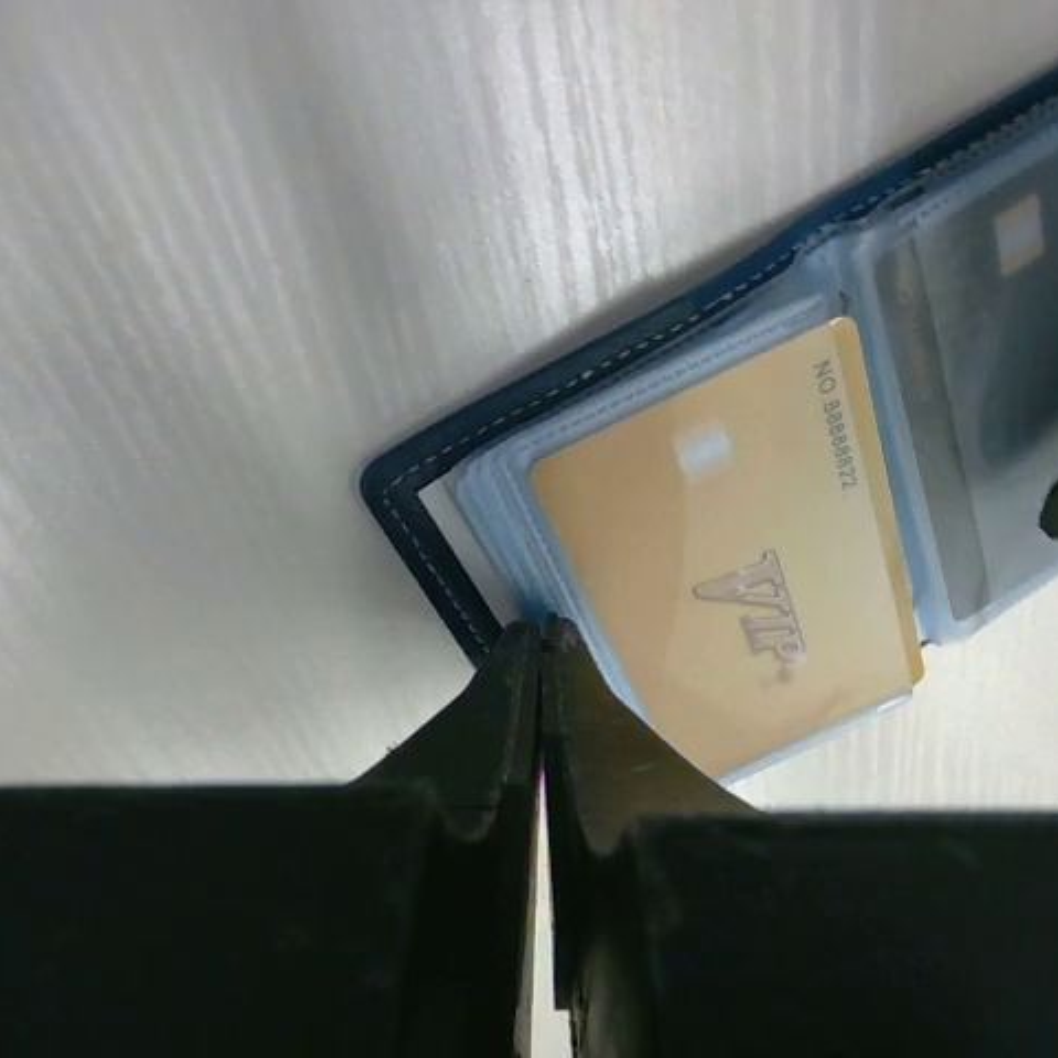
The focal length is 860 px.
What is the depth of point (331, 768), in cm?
15.3
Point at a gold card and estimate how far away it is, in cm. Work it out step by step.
Location: (724, 519)
Endpoints: (602, 629), (888, 498)
Apparent size = √((888 − 602)² + (629 − 498)²) = 315 px
True size ≈ 5.5 cm
Distance = focal length × true size ÷ apparent size = 860 × 5.5 ÷ 315 = 15.0 cm
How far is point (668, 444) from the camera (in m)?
0.132
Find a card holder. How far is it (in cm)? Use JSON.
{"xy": [962, 254], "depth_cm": 13.8}
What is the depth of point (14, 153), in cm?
9.7
